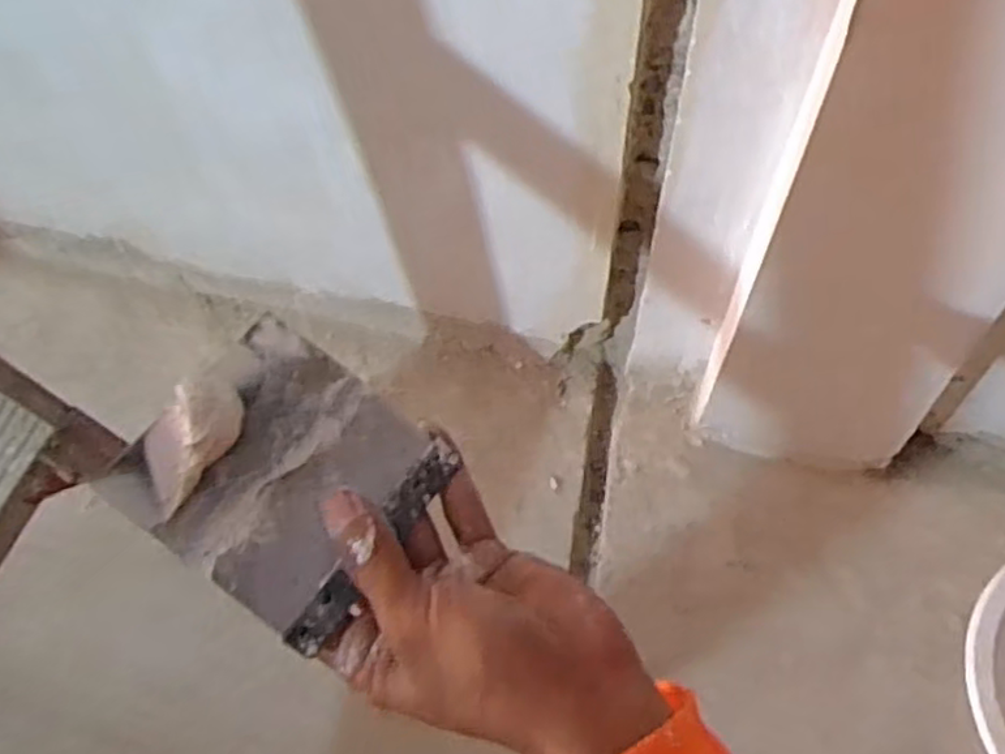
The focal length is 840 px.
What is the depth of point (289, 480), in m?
0.327
